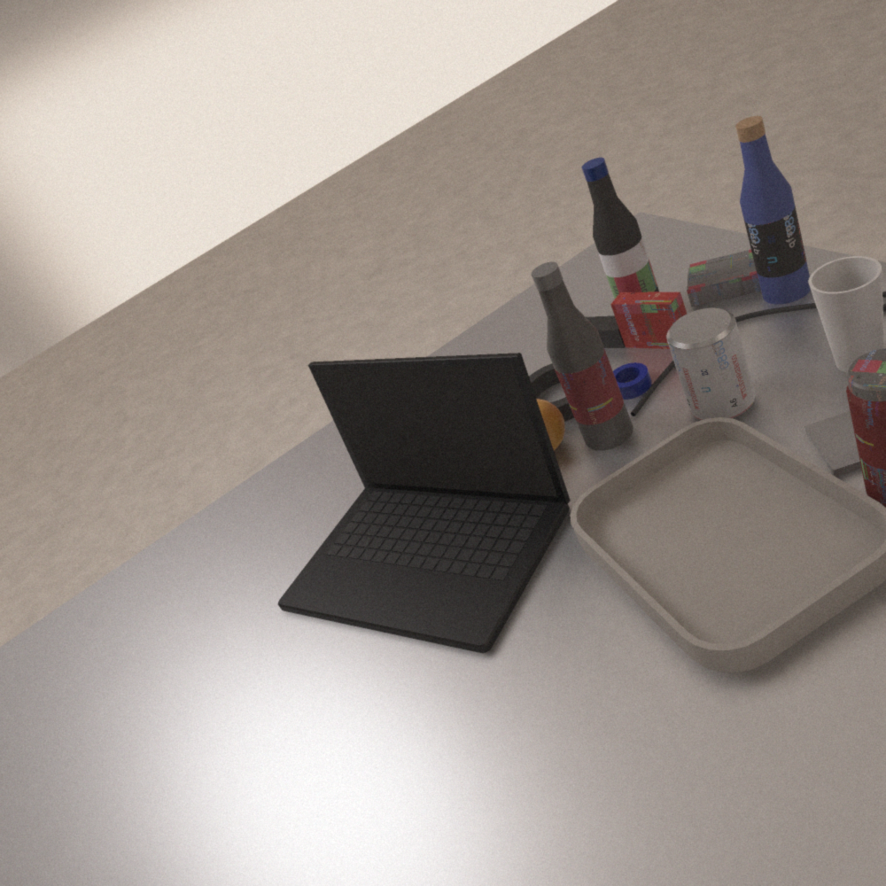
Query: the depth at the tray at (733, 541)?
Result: Somewhere near 854 millimetres.
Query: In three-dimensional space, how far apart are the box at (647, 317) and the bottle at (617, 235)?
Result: Just about 113 millimetres.
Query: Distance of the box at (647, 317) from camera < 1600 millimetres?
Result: yes
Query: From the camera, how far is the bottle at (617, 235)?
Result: Roughly 1146 millimetres from the viewpoint.
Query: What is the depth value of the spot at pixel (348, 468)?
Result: 1248 millimetres, roughly.
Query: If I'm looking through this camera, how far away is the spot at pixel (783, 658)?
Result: 738 millimetres.
